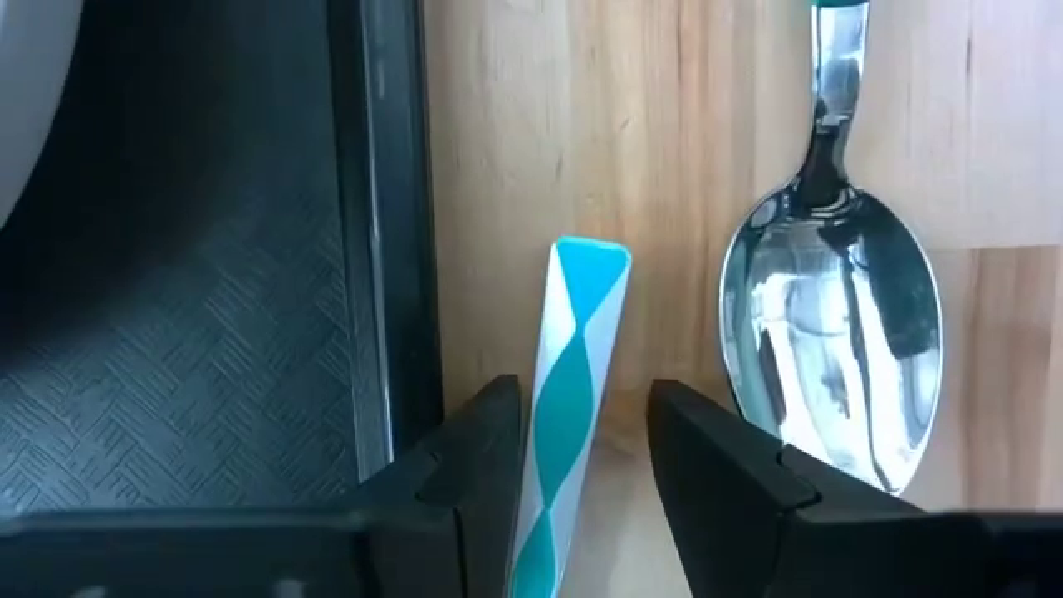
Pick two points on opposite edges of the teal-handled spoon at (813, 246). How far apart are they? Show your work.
Real size: about 3.3 cm
Edges: (729, 246), (920, 246)
Apparent size = 920 - 729 = 191 px
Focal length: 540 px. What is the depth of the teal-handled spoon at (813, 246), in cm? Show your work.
Depth = focal length * real size / apparent size = 540 * 3.3 / 191 = 9.3 cm
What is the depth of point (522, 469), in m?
0.104
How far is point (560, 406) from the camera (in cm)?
10.1
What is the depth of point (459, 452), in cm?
7.2
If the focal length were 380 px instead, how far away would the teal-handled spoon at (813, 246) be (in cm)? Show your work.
Depth = focal length * real size / apparent size = 380 * 3.3 / 191 = 6.6 cm
